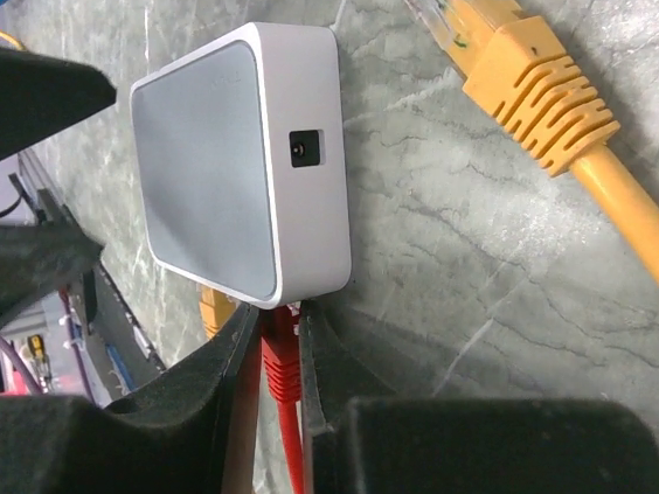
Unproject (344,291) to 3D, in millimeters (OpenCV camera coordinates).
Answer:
(4, 12, 139)

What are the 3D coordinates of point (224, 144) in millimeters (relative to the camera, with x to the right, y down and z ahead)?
(-27, -27, 131)

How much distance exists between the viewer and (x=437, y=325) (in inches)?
4.49

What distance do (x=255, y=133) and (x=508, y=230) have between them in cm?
6.0

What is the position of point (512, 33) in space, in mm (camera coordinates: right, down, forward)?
(27, -32, 77)

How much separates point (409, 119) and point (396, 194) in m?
0.017

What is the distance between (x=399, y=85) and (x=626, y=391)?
0.072 metres

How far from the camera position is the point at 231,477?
80 millimetres

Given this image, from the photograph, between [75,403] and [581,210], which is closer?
[75,403]

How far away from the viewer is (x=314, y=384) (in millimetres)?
84

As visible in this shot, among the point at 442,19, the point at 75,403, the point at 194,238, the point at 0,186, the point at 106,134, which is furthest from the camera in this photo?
the point at 0,186

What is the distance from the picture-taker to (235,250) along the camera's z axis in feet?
0.449

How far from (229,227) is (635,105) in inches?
3.76

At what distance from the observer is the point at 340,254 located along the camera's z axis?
129 millimetres

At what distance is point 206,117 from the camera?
137mm

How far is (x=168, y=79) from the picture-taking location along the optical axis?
15.3cm

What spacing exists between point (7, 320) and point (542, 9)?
0.478 ft

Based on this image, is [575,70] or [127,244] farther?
[127,244]

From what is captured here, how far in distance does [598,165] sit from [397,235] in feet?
0.166

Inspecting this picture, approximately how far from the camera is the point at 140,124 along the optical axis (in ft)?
0.589

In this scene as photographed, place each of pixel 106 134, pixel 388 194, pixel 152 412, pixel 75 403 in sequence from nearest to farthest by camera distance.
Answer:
pixel 75 403 → pixel 152 412 → pixel 388 194 → pixel 106 134

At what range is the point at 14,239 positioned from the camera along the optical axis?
0.395 feet

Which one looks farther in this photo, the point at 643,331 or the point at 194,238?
the point at 194,238
